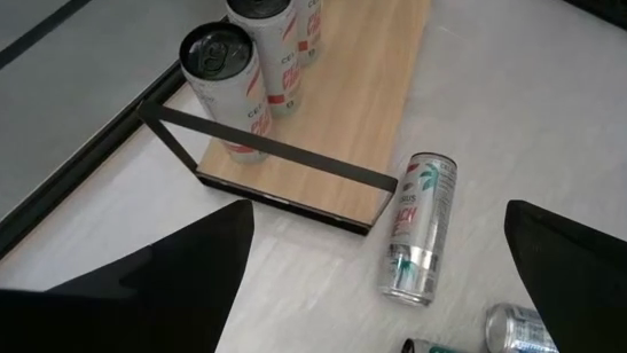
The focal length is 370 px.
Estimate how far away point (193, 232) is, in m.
0.08
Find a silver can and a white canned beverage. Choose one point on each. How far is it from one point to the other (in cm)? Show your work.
Silver can: at (516, 334), depth ≈ 34.7 cm
White canned beverage: at (218, 53), depth ≈ 27.7 cm
Offset in the image plane ≈ 35.6 cm
Depth offset = 34.7 − 27.7 = 7.0 cm
Straight-line distance = √(offset in the image plane² + depth offset²) = √(35.6² + 7.0²) = 36.3 cm
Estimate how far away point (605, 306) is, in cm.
7.0
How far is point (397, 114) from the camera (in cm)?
44.5
